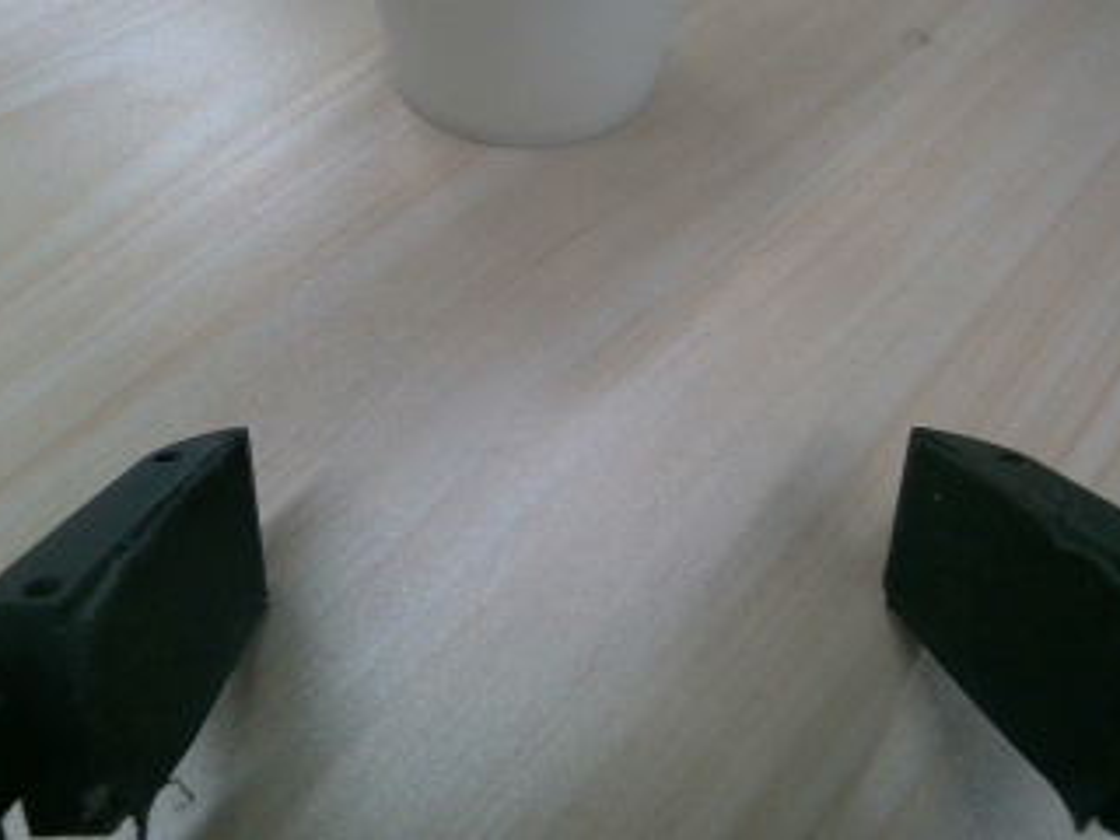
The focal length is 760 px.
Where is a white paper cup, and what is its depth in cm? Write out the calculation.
Pixel: (530, 64)
Edge pixels: (393, 73), (659, 73)
Size in pixels = 659 - 393 = 266 px
Actual size ~ 5.1 cm
Distance = focal length * actual size / size in pixels = 760 * 5.1 / 266 = 14.6 cm
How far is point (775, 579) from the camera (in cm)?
10.1
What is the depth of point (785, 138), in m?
0.145
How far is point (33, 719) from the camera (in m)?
0.056
